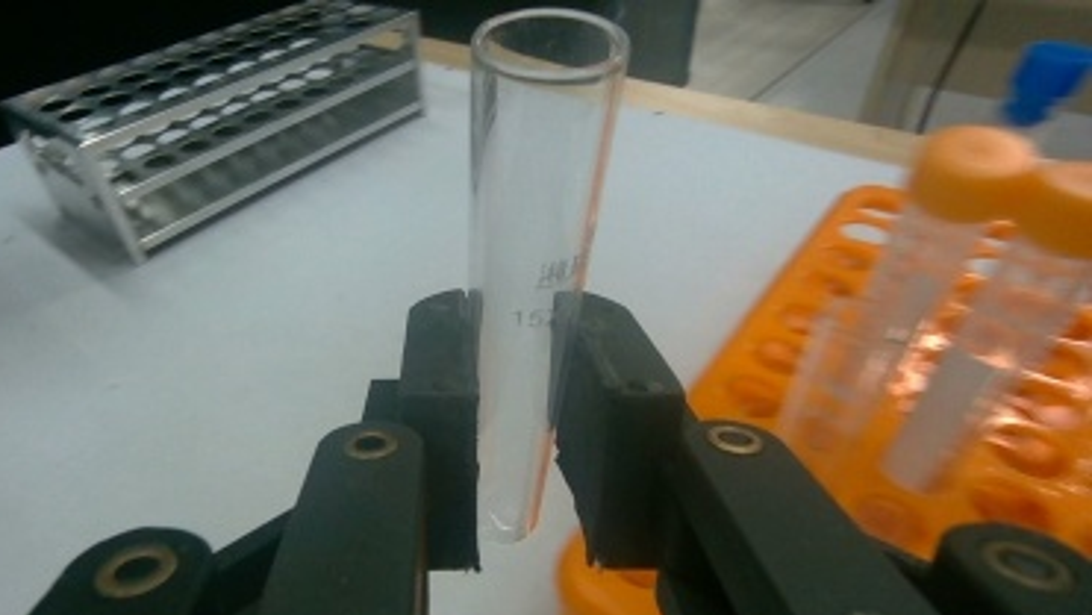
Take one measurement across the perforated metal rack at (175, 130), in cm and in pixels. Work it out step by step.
Real span ≈ 24.9 cm
Opposite edges: (49, 188), (416, 68)
Span in the image = sqrt((416 - 49)^2 + (188 - 68)^2) = 386 px
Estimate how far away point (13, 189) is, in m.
0.440
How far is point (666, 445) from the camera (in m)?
0.078
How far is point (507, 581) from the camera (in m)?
0.209
